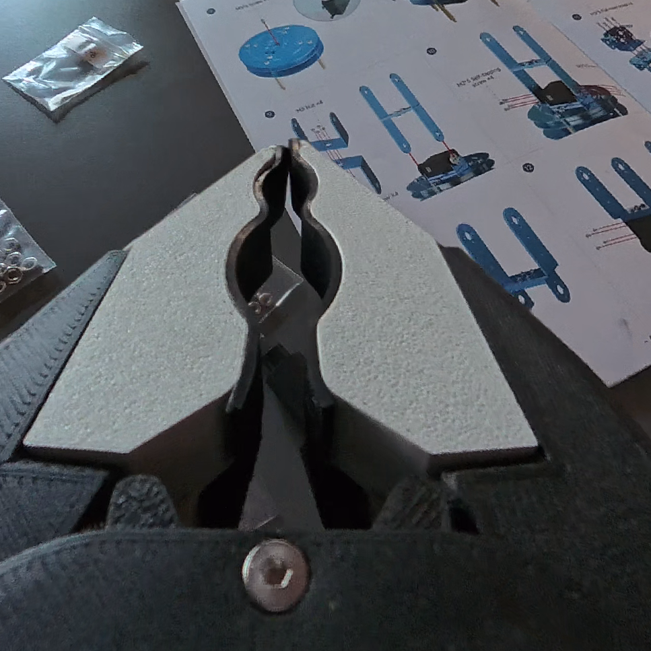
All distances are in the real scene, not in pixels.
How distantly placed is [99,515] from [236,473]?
0.139 m

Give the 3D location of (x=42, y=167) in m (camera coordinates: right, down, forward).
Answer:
(-0.133, -0.074, 0.235)

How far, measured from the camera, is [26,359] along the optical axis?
0.251ft

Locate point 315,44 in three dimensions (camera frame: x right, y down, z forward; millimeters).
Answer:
(-7, -158, 276)

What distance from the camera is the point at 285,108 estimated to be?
10.27 inches

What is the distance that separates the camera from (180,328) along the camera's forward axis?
82mm

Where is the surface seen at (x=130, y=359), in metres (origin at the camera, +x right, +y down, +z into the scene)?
(-0.028, 0.004, 0.077)

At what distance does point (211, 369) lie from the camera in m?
0.077

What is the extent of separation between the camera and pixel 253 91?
26.3cm

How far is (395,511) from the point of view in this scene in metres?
0.065

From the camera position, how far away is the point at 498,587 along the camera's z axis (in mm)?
57

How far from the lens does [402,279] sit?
0.091 metres

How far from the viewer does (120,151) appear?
24.2cm
